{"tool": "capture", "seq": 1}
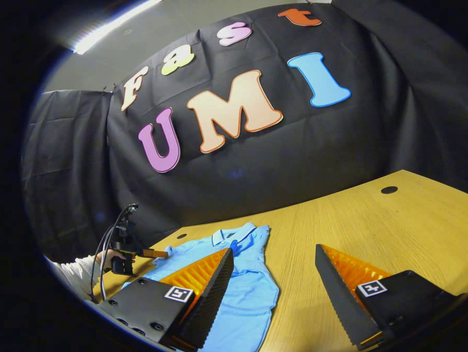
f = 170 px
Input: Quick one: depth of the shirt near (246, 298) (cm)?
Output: 21.3 cm.
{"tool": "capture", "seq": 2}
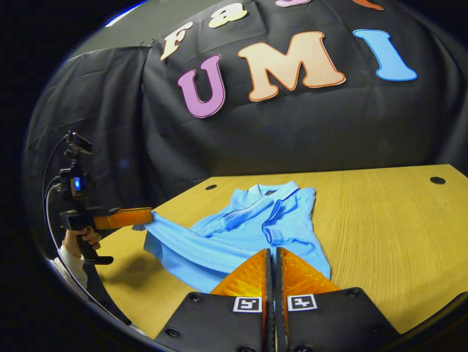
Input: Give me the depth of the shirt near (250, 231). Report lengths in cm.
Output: 33.7 cm.
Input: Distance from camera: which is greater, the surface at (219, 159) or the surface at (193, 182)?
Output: The surface at (193, 182).
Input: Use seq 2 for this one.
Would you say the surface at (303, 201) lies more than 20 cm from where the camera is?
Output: Yes.
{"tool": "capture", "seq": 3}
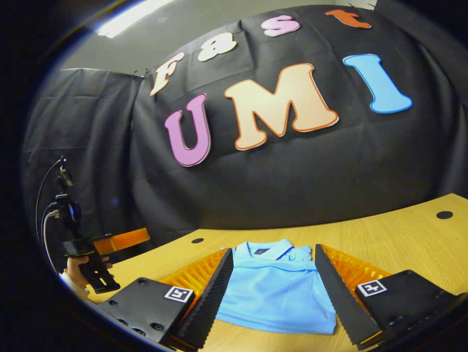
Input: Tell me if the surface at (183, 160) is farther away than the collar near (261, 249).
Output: Yes.
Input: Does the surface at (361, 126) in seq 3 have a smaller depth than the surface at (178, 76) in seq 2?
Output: Yes.
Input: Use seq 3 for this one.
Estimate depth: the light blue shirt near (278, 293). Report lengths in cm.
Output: 21.9 cm.
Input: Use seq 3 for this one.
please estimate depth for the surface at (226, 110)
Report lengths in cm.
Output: 59.2 cm.
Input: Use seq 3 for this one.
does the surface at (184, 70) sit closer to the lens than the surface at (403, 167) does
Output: No.
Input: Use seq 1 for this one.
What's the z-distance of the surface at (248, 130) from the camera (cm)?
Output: 61.7 cm.
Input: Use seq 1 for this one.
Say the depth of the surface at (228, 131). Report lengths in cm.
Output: 64.2 cm.
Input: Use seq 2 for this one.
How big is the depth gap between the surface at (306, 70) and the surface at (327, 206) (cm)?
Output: 9.7 cm.
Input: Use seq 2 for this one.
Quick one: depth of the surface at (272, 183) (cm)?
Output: 59.1 cm.
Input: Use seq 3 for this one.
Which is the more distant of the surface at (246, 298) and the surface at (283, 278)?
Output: The surface at (283, 278).
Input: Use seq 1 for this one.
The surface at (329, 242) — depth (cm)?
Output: 28.4 cm.
